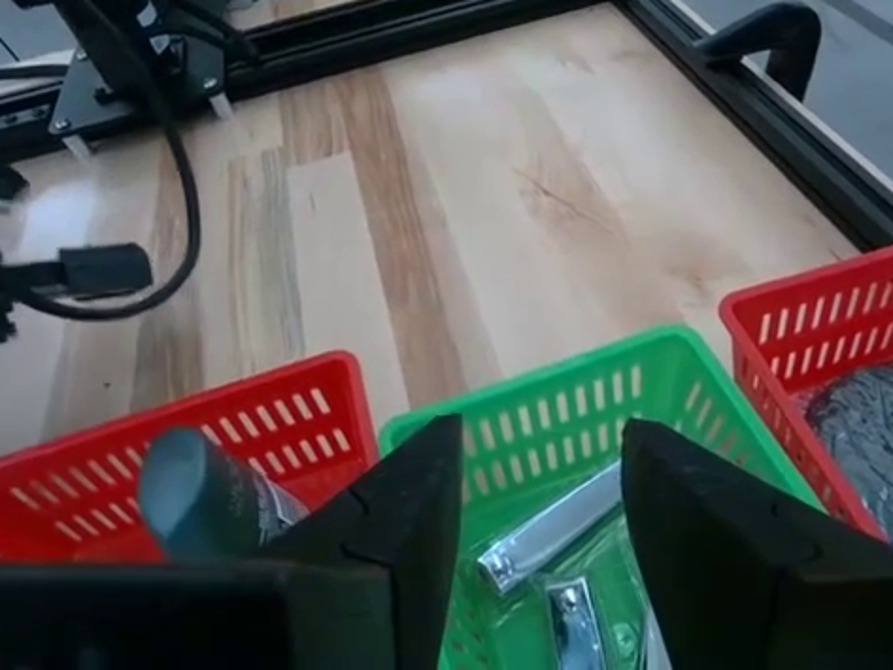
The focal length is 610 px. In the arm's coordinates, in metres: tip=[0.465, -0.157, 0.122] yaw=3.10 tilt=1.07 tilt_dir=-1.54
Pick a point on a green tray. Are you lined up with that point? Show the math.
Green tray: pixel (544, 418)
Spot straight below the gripper: (563, 621)
Error right in the image ≈ -0.001 m
Error up in the image ≈ 0.061 m
Image right, in the arm's axes = (cos(yaw), sin(yaw)) = (cos(3.10), sin(3.10)) = (-0.999, 0.042)
Image up, in the arm's axes = (-sin(yaw), cos(yaw)) = (-0.042, -0.999)
Move = error right · image right + error up · image up = -0.001 · (-0.999, 0.042) + 0.061 · (-0.042, -0.999) = (-0.002, -0.061) m
Target = tip + move = (0.465, -0.157) + (-0.002, -0.061) = (0.463, -0.218) m
Length of the move = √((-0.002)² + (-0.061)²) = 0.061 m
Lined up (within 0.02 m)? 0.061 ≥ 0.02, so no
